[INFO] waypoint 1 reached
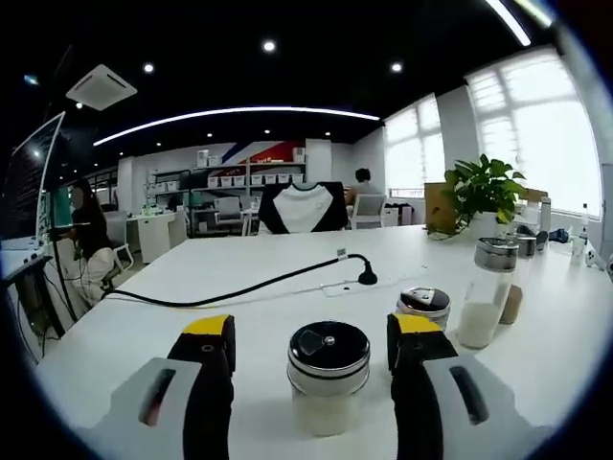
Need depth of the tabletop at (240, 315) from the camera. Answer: Approximately 0.8 feet.
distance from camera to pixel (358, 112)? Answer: Approximately 11.5 feet.
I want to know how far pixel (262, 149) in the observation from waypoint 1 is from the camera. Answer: Approximately 15.7 feet.
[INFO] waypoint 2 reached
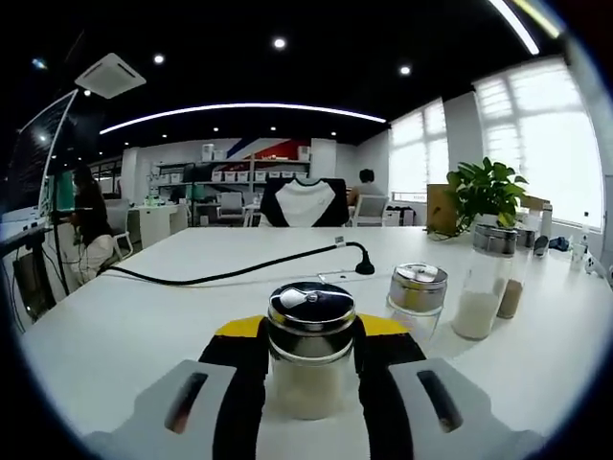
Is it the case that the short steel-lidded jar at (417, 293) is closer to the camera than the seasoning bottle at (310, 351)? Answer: No.
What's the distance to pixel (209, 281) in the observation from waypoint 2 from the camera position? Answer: Approximately 1.0 feet.
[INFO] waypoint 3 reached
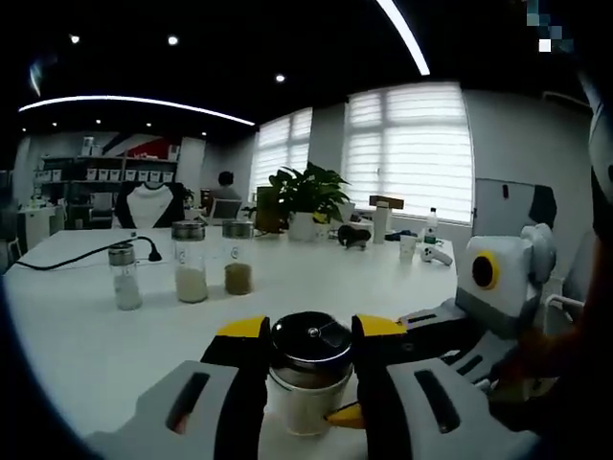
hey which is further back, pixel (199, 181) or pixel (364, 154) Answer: Pixel (199, 181).
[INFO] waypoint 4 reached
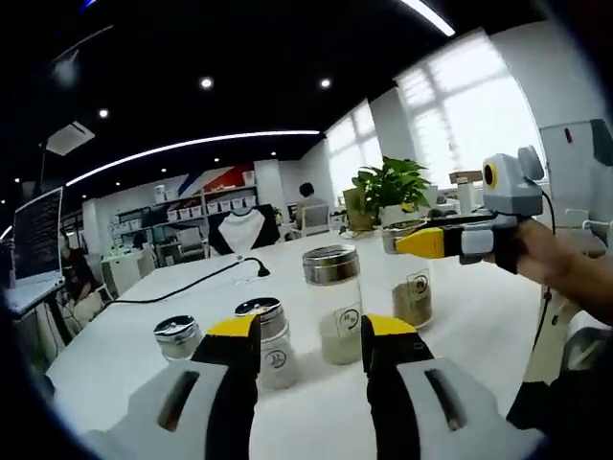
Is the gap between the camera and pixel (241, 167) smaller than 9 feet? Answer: No.
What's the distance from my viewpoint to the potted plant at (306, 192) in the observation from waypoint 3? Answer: Approximately 2.9 feet.
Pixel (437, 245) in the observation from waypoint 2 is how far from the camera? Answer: Approximately 2.0 feet.
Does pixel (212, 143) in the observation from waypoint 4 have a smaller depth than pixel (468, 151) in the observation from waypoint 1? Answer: No.
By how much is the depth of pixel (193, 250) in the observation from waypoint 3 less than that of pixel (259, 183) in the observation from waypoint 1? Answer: 14.5 feet.
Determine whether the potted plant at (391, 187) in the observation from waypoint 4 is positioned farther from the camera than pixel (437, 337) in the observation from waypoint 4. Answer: Yes.
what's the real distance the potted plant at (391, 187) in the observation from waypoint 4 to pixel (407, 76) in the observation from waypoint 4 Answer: Approximately 8.0 feet.
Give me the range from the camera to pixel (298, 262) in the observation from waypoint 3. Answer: Approximately 1.9 feet.
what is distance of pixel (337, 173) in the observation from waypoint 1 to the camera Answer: Approximately 16.9 feet.
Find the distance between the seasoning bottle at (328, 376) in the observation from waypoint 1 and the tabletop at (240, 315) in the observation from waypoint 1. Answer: Approximately 0.7 feet.
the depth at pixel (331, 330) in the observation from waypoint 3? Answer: Approximately 0.3 feet.
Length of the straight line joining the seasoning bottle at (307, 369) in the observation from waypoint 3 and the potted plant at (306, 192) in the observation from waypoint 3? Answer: Approximately 2.8 feet.
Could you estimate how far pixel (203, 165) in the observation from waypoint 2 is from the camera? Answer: Approximately 10.3 feet.
